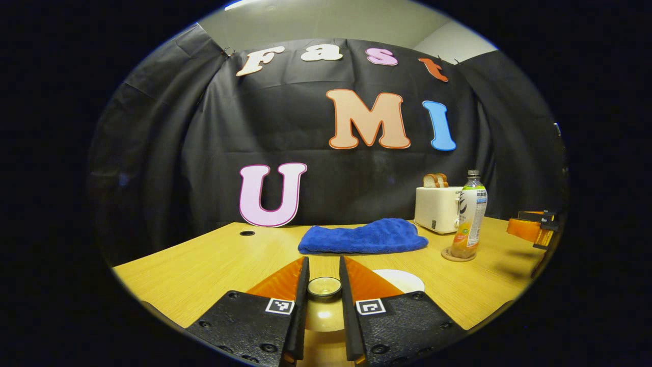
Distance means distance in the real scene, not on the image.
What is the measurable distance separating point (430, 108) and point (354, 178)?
58.0cm

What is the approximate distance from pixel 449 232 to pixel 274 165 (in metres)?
0.708

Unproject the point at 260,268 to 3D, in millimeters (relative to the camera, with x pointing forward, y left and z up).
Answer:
(276, 133, -192)

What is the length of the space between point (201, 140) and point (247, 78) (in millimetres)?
455

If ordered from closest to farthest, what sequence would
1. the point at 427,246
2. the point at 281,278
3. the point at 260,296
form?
the point at 260,296 < the point at 281,278 < the point at 427,246

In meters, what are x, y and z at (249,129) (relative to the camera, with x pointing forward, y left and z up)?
(0.639, 0.339, 0.287)

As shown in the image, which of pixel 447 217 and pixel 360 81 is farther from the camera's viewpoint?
pixel 360 81

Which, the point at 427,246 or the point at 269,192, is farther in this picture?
the point at 269,192

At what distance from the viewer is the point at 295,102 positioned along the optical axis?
63.9 cm

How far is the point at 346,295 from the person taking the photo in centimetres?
8.0

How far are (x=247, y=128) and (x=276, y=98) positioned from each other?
212 mm

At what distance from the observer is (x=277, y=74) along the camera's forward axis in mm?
635

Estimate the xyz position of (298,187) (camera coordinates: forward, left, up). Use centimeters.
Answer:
(65.5, 10.7, -0.9)

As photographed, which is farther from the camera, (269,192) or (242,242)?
(269,192)

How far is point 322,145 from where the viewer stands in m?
0.651

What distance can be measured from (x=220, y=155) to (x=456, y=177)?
110.9 cm

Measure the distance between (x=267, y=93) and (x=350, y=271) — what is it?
0.839 meters

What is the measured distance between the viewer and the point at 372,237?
400 mm

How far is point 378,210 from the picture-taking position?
657 mm

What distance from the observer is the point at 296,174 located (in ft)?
2.154

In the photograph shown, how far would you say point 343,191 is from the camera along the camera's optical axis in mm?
660

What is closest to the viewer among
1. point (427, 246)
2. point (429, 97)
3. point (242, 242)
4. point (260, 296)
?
point (260, 296)

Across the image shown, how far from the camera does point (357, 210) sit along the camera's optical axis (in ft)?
2.173
